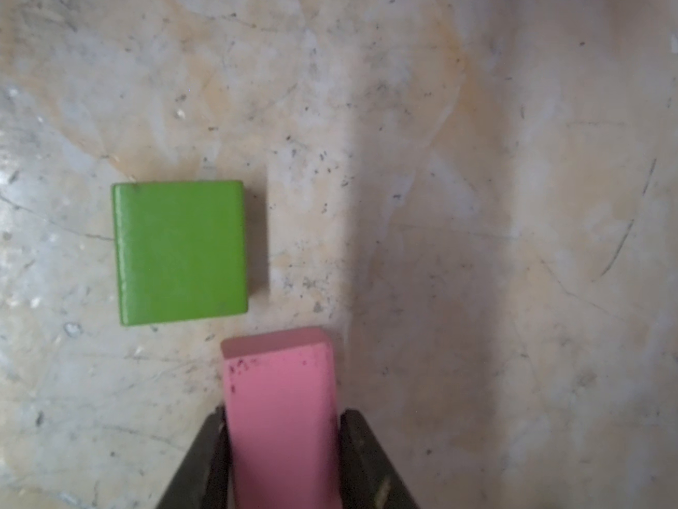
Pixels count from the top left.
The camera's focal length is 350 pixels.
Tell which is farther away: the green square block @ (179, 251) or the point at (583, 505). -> point at (583, 505)
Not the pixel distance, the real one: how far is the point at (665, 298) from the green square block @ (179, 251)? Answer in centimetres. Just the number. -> 18.1
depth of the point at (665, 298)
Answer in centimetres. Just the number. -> 15.9
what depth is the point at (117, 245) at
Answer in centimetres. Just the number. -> 6.9
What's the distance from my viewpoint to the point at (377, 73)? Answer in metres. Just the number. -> 0.106
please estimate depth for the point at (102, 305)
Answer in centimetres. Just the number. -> 8.0
